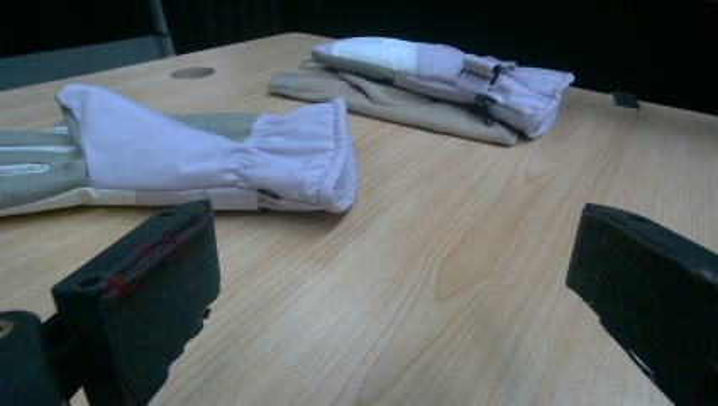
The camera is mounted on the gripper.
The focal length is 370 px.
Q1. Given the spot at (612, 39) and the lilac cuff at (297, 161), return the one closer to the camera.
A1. The closer one is the lilac cuff at (297, 161).

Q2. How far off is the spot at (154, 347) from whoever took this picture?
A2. Depth: 66 mm.

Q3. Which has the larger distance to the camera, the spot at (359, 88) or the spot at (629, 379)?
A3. The spot at (359, 88) sits farther back.

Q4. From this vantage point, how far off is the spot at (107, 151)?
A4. 198 mm.

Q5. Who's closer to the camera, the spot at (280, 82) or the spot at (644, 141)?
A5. Should be the spot at (644, 141).

